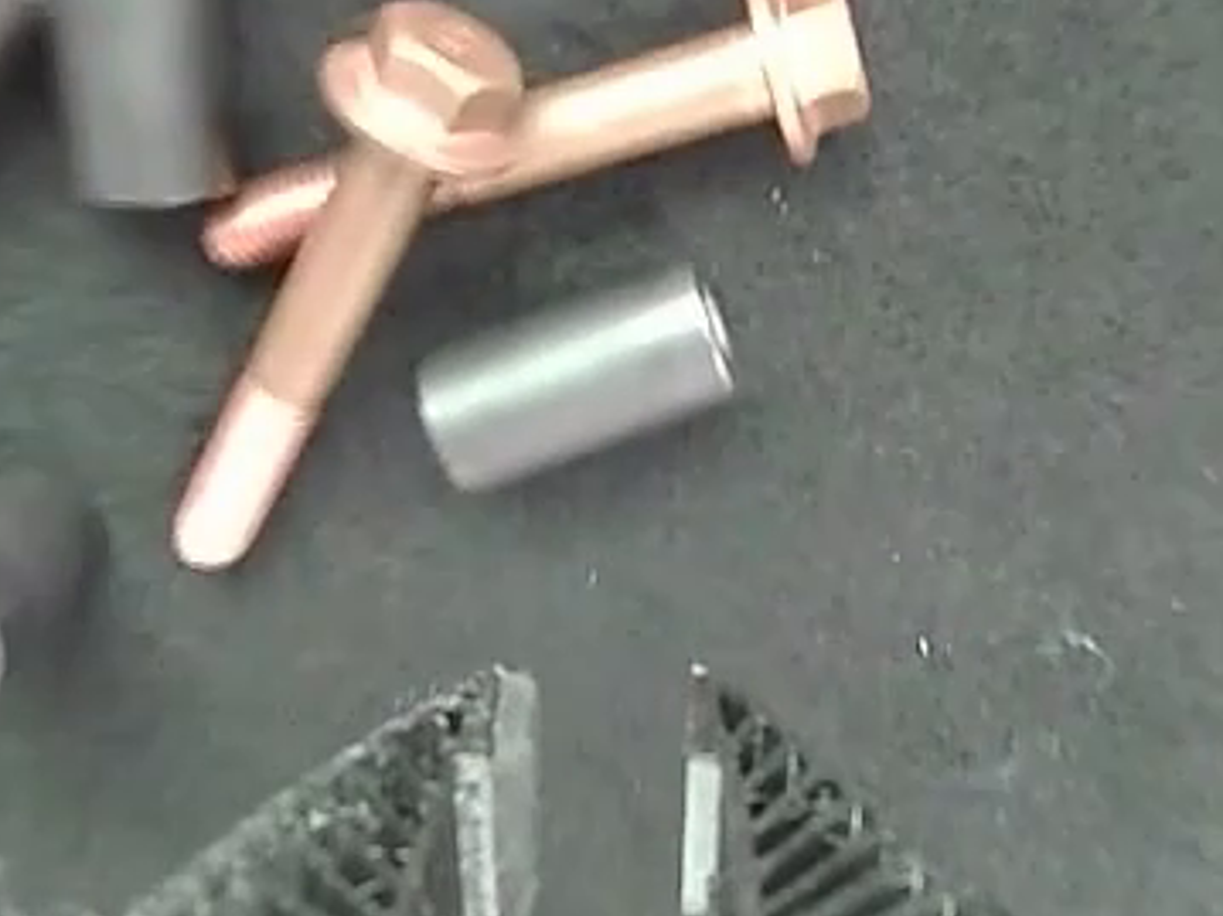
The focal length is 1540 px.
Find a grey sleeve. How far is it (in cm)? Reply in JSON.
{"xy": [574, 372], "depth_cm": 18.5}
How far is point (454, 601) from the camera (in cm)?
21.4
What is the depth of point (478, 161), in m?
0.171
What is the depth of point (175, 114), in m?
0.176
